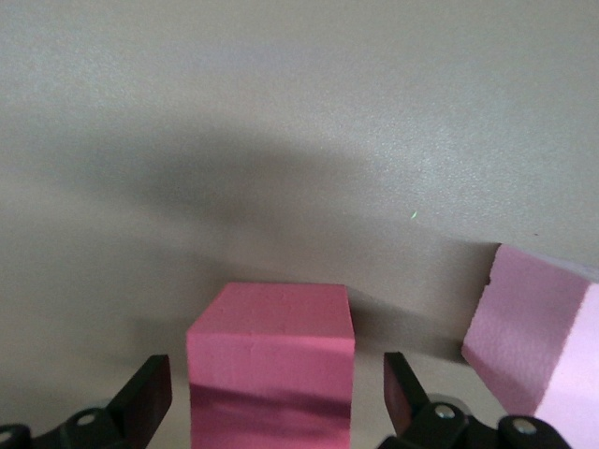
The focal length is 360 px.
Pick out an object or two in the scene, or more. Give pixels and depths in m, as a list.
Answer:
- pink block (542, 347): 0.125 m

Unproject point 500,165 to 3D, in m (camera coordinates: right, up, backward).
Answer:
(0.090, 0.028, -0.164)

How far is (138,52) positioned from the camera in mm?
165

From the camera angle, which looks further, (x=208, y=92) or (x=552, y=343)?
(x=208, y=92)

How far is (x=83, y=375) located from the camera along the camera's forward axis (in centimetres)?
19.3

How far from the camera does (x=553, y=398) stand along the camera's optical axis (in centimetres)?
12.0

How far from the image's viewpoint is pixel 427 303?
176 mm

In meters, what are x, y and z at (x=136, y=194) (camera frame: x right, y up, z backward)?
(-0.081, 0.016, -0.176)

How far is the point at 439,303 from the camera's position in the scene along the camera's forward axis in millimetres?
176

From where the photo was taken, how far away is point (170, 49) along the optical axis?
16.4 cm

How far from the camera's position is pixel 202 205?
17.5 cm

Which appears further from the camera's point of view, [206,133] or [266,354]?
[206,133]

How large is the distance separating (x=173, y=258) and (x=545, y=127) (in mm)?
183

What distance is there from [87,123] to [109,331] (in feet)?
0.348

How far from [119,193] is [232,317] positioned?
9.0 centimetres

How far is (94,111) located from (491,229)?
19.6cm

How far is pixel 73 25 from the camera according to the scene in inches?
6.50

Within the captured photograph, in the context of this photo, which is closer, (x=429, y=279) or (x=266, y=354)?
(x=266, y=354)
